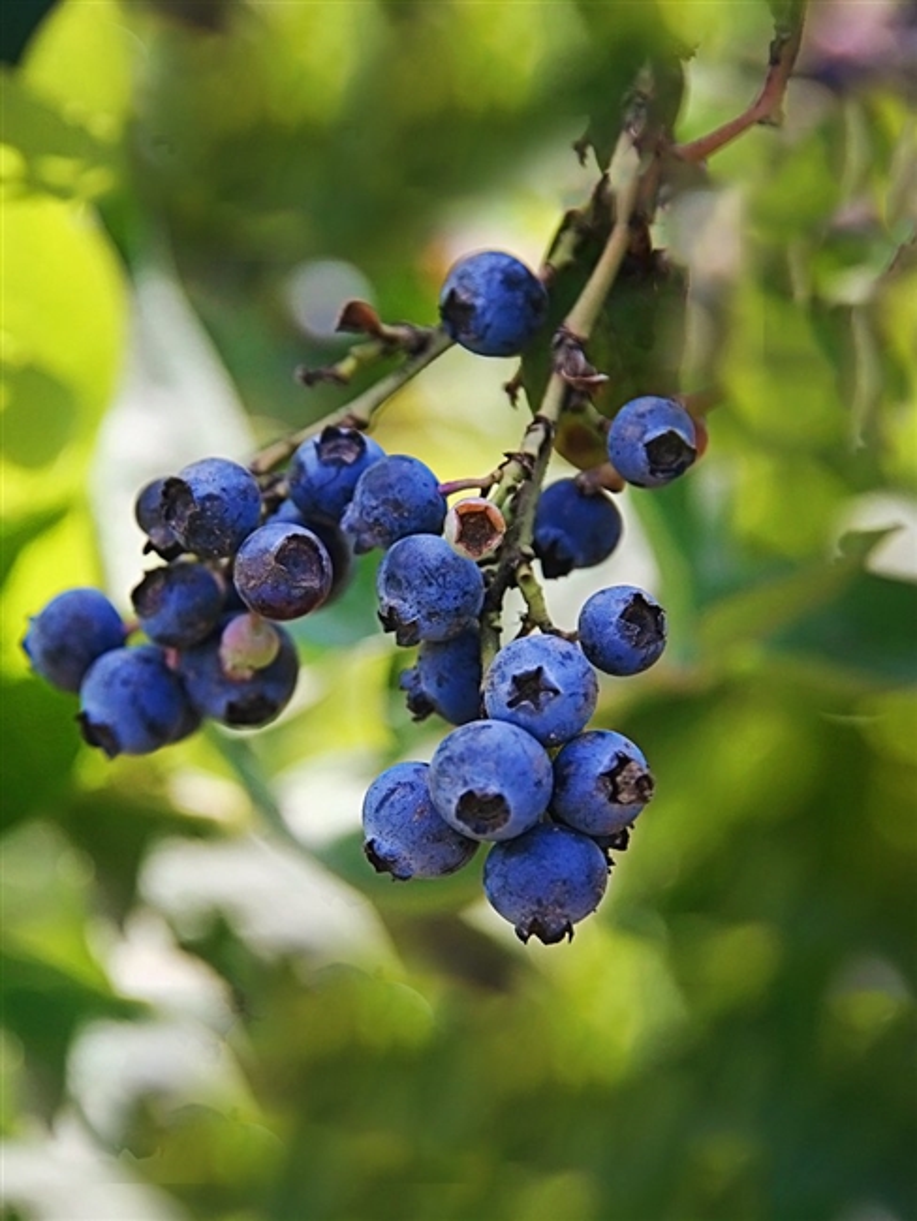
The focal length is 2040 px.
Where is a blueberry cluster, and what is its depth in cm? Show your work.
Pixel: (423, 602)
Edges: (68, 590), (643, 669)
Apparent size = sqrt((643 - 68)^2 + (669 - 590)^2) = 580 px
Real size: about 6.2 cm
Depth = focal length * real size / apparent size = 2040 * 6.2 / 580 = 21.8 cm
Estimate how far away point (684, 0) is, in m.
0.30
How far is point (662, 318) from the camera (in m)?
0.26
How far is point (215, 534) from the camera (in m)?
0.23
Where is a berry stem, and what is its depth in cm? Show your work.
Pixel: (356, 406)
Edges: (252, 474), (451, 340)
Apparent size = sqrt((451 - 252)^2 + (474 - 340)^2) = 240 px
Real size: about 2.8 cm
Depth = focal length * real size / apparent size = 2040 * 2.8 / 240 = 23.8 cm
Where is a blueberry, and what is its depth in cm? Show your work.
Pixel: (545, 881)
Edges: (487, 898), (606, 863)
Apparent size = sqrt((606 - 487)^2 + (898 - 863)^2) = 124 px
Real size: about 1.2 cm
Depth = focal length * real size / apparent size = 2040 * 1.2 / 124 = 19.7 cm
